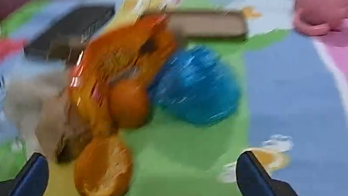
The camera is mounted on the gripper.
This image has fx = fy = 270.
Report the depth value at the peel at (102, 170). The distance between the camera and the peel at (102, 170) comes out to 0.153 m.
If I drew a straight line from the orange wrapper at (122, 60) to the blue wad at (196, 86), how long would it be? Straight-line distance, the orange wrapper at (122, 60) to the blue wad at (196, 86): 0.063 m.
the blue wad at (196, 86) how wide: In reality, the blue wad at (196, 86) is 0.064 m wide.
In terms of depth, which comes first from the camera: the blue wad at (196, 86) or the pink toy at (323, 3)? Of the two, the blue wad at (196, 86) and the pink toy at (323, 3), the one nearest the camera is the blue wad.
